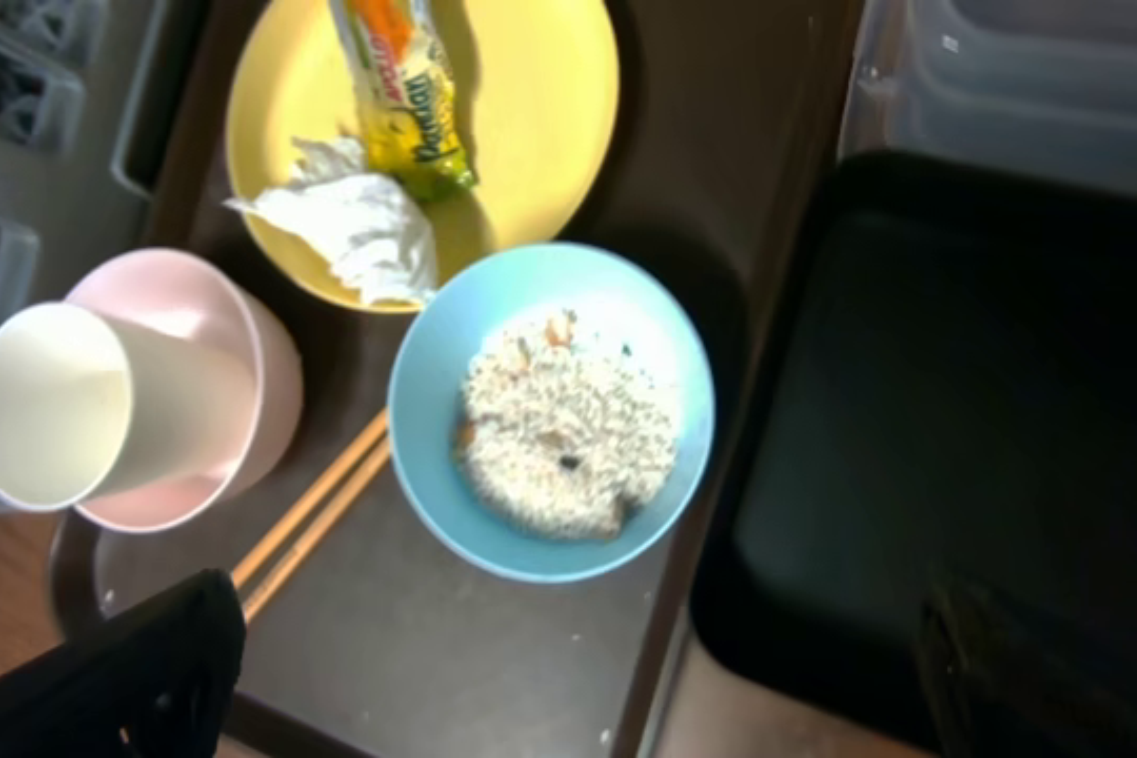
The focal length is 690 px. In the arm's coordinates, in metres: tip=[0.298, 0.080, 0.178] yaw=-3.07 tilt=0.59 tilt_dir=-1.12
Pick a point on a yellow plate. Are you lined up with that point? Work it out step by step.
Yellow plate: at (531, 49)
Going straight down, the gripper lands at: (665, 523)
Offset right in the image ≈ -0.060 m
Offset up in the image ≈ 0.201 m
Image right, in the arm's axes = (cos(yaw), sin(yaw)) = (cos(-3.07), sin(-3.07)) = (-0.997, -0.072)
Image up, in the arm's axes = (-sin(yaw), cos(yaw)) = (0.072, -0.997)
Move = offset right · image right + offset up · image up = -0.060 · (-0.997, -0.072) + 0.201 · (0.072, -0.997) = (0.074, -0.196) m
Target = tip + move = (0.298, 0.080) + (0.074, -0.196) = (0.372, -0.116) m
Length of the move = √(0.074² + (-0.196)²) = 0.210 m
Lined up (within 0.02 m)? 0.210 ≥ 0.02, so no
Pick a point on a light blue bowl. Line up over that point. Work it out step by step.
Light blue bowl: at (540, 274)
Going straight down, the gripper lands at: (665, 523)
Offset right in the image ≈ -0.048 m
Offset up in the image ≈ 0.094 m
Image right, in the arm's axes = (cos(yaw), sin(yaw)) = (cos(-3.07), sin(-3.07)) = (-0.997, -0.072)
Image up, in the arm's axes = (-sin(yaw), cos(yaw)) = (0.072, -0.997)
Move = offset right · image right + offset up · image up = -0.048 · (-0.997, -0.072) + 0.094 · (0.072, -0.997) = (0.055, -0.090) m
Target = tip + move = (0.298, 0.080) + (0.055, -0.090) = (0.353, -0.010) m
Length of the move = √(0.055² + (-0.090)²) = 0.105 m
Lined up already (within 0.02 m)? 0.105 ≥ 0.02, so no
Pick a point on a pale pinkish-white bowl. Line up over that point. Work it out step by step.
Pale pinkish-white bowl: at (156, 287)
Going straight down, the gripper lands at: (665, 523)
Offset right in the image ≈ -0.229 m
Offset up in the image ≈ 0.097 m
Image right, in the arm's axes = (cos(yaw), sin(yaw)) = (cos(-3.07), sin(-3.07)) = (-0.997, -0.072)
Image up, in the arm's axes = (-sin(yaw), cos(yaw)) = (0.072, -0.997)
Move = offset right · image right + offset up · image up = -0.229 · (-0.997, -0.072) + 0.097 · (0.072, -0.997) = (0.235, -0.080) m
Target = tip + move = (0.298, 0.080) + (0.235, -0.080) = (0.533, 0.000) m
Length of the move = √(0.235² + (-0.080)²) = 0.248 m
Lined up already (within 0.02 m)? 0.248 ≥ 0.02, so no
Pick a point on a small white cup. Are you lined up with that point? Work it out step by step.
Small white cup: at (91, 449)
Going straight down, the gripper lands at: (665, 523)
Offset right in the image ≈ -0.234 m
Offset up in the image ≈ 0.023 m
Image right, in the arm's axes = (cos(yaw), sin(yaw)) = (cos(-3.07), sin(-3.07)) = (-0.997, -0.072)
Image up, in the arm's axes = (-sin(yaw), cos(yaw)) = (0.072, -0.997)
Move = offset right · image right + offset up · image up = -0.234 · (-0.997, -0.072) + 0.023 · (0.072, -0.997) = (0.235, -0.006) m
Target = tip + move = (0.298, 0.080) + (0.235, -0.006) = (0.533, 0.074) m
Length of the move = √(0.235² + (-0.006)²) = 0.235 m
Lined up (within 0.02 m)? 0.235 ≥ 0.02, so no
